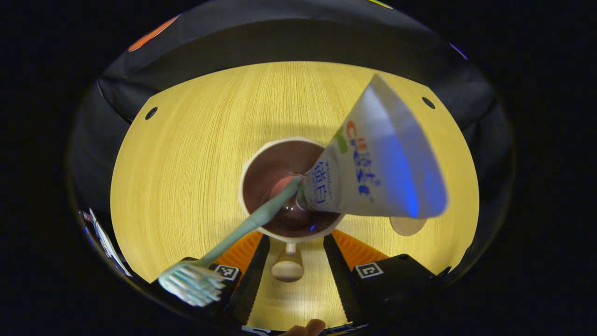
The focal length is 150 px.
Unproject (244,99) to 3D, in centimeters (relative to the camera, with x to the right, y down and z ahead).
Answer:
(-10.1, -15.9, 24.4)

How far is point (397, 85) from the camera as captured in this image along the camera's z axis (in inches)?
10.83

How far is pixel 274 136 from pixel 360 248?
19.7cm

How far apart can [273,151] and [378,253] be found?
4.75 inches

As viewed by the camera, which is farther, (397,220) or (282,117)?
(282,117)

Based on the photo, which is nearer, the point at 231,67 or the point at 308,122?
the point at 308,122

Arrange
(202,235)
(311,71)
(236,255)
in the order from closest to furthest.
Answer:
(236,255) → (202,235) → (311,71)

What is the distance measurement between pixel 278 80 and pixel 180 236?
1.270 feet

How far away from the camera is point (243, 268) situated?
0.073m

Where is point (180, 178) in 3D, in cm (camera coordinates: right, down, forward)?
(-19.3, 1.2, 19.3)

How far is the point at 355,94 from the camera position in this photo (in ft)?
0.820

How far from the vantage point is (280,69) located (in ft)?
0.909

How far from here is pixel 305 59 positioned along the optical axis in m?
0.277

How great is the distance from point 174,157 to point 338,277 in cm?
30.8

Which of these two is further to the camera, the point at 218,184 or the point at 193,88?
the point at 193,88

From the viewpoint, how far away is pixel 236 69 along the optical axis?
282 mm

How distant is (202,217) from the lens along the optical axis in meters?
0.176

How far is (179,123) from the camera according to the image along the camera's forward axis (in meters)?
0.229

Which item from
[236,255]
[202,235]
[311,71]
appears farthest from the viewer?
[311,71]

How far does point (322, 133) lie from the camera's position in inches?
8.68

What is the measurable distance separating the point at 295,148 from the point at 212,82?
1.162 feet

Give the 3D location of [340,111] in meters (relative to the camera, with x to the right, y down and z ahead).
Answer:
(0.076, -0.122, 0.234)

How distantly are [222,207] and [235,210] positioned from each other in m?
0.021
